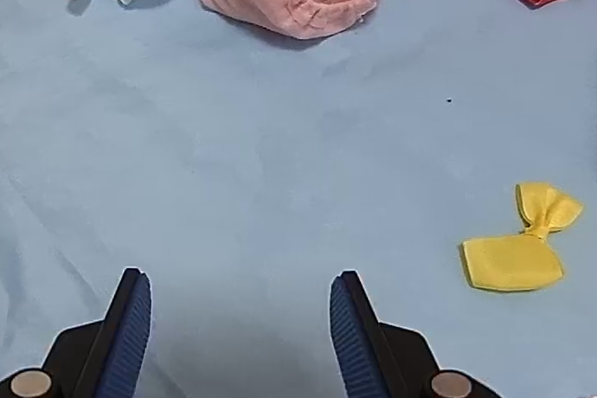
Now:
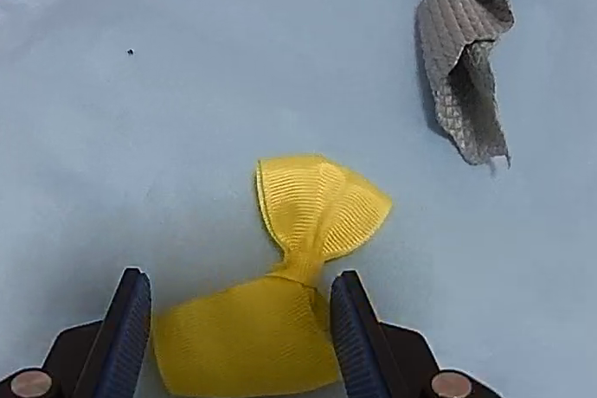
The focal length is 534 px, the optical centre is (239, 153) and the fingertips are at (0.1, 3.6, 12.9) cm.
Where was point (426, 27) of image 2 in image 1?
out of view
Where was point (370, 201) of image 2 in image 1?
[572, 206]
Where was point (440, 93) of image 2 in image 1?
out of view
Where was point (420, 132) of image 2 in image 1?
out of view
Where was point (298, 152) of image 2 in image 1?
[536, 180]
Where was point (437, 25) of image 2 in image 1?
out of view
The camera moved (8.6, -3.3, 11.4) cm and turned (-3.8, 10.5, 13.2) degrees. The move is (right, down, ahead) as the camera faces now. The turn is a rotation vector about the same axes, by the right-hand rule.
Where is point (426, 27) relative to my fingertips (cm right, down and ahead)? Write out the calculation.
Match in image 1: out of view, so can't triangulate
Estimated depth ≈ 15.6 cm
Right of the camera ≈ 5.9 cm
Down from the camera ≈ -3.9 cm
From the fingertips = (right, down, depth) − fingertips = (5.9, -3.9, 15.6) − (0.1, 3.6, 12.9) = (5.8, -7.5, 2.7) cm
Is that point where the fingertips would close? no
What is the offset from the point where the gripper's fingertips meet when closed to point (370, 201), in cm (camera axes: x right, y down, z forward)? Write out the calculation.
Match in image 1: (572, 206)
Lens distortion: large, but it mostly cancels out here
With the camera's turn undone = (572, 206) rotated by (3.8, -10.5, -13.2) degrees = (449, 108)
Disparity in y = 108 − 201 = -93 px
Pixels from centre = 108 − 153 = -45 px
Depth = (focal length × move down − pixels from centre × move ahead) / disparity = (534 × (-3.3) − (-45) × 11.4) / (-93) = (-1762.2 − (-513)) / (-93) = -1249.2 / (-93) = 13.4 cm
Right of the camera = (x − centre x) × depth / focal length = (370 − 239) × 13.4 / 534 = 3.3 cm
Down from the camera = (y − centre y) × depth / focal length = (201 − 153) × 13.4 / 534 = 1.2 cm
From the fingertips = (right, down, depth) − fingertips = (3.3, 1.2, 13.4) − (0.1, 3.6, 12.9) = (3.2, -2.4, 0.5) cm
Is that point where the fingertips would close? no
